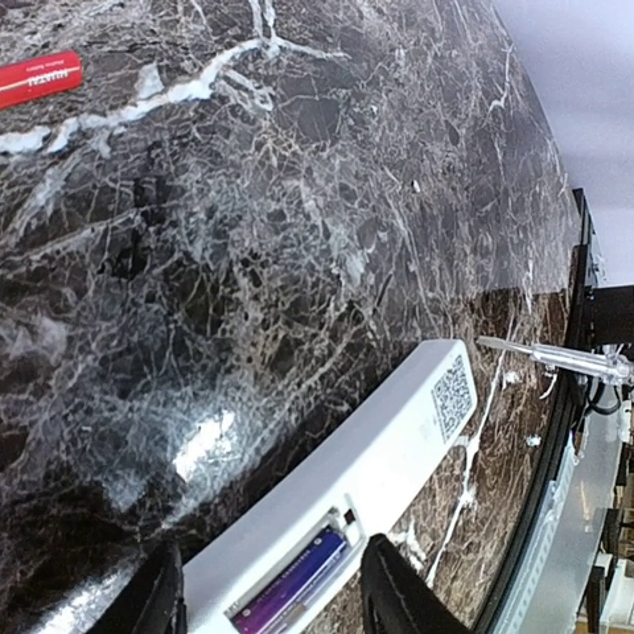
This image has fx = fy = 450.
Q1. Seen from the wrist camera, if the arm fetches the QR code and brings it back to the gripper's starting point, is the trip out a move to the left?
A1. no

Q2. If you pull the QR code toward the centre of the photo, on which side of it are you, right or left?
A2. left

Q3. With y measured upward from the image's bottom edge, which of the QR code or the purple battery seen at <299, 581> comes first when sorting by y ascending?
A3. the purple battery

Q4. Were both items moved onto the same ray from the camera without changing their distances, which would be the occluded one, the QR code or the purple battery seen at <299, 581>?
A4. the QR code

